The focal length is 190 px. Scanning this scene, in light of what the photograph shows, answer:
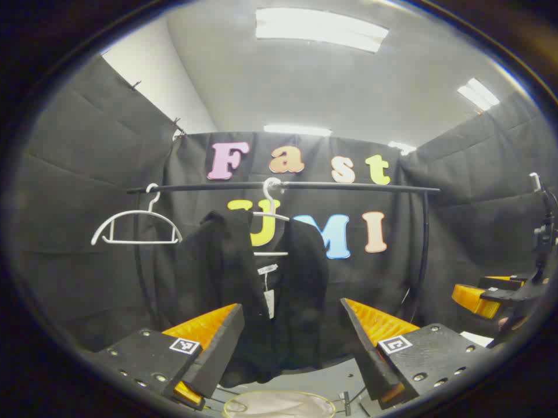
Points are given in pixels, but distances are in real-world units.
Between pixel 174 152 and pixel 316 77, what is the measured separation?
7.463 feet

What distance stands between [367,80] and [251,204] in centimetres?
264.5

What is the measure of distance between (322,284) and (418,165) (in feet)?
3.424

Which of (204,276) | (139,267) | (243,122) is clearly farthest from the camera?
(243,122)

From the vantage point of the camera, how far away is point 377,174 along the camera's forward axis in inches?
43.33

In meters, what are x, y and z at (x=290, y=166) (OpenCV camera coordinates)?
(0.085, -0.356, 1.326)

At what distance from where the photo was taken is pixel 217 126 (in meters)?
3.513

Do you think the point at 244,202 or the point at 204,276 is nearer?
the point at 204,276

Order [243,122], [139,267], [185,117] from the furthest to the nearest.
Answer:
[243,122]
[185,117]
[139,267]

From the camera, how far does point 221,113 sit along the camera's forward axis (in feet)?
10.038

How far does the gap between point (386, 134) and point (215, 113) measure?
3430mm

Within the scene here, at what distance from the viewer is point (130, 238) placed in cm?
84.6

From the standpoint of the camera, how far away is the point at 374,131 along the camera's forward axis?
3.038 metres

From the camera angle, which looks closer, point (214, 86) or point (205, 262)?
point (205, 262)

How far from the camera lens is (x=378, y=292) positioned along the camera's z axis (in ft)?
3.205

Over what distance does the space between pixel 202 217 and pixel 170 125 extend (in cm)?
108.9

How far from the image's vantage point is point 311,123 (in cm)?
321.1

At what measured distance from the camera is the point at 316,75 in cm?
198.7

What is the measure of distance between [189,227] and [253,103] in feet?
9.173

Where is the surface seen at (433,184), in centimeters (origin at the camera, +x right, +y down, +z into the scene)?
(93.0, -17.3, 82.4)

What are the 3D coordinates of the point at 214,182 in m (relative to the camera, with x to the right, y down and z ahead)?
(-0.484, -0.224, 1.314)

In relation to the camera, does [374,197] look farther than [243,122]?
No

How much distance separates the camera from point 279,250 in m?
0.481
